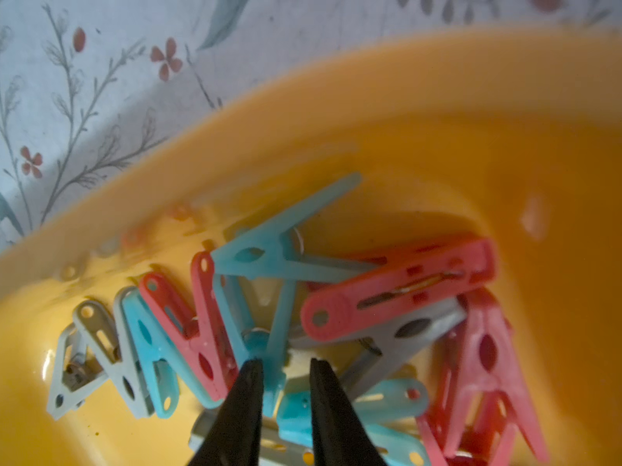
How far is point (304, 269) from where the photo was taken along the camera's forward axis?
0.280ft

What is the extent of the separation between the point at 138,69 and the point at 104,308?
0.102m

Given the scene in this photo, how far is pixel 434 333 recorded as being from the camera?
0.277ft

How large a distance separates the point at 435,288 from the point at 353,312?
0.024 m

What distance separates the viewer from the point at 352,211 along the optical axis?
0.298 feet

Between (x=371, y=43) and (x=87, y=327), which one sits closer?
(x=371, y=43)

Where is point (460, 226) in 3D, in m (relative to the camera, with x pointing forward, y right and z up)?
(0.086, 0.046, 0.002)

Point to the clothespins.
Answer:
(279,319)

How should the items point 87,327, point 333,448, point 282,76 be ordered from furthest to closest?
1. point 87,327
2. point 282,76
3. point 333,448

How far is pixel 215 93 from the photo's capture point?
90mm

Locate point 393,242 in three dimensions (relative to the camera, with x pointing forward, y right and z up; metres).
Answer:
(0.091, 0.027, -0.003)

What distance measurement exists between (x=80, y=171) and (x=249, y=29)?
0.092m

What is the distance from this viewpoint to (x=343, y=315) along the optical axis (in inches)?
2.81

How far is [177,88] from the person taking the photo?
9.1cm

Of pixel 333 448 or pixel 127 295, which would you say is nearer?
pixel 333 448

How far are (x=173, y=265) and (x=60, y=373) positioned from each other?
0.083m

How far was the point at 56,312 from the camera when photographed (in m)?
0.122

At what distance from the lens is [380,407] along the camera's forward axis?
0.095 meters
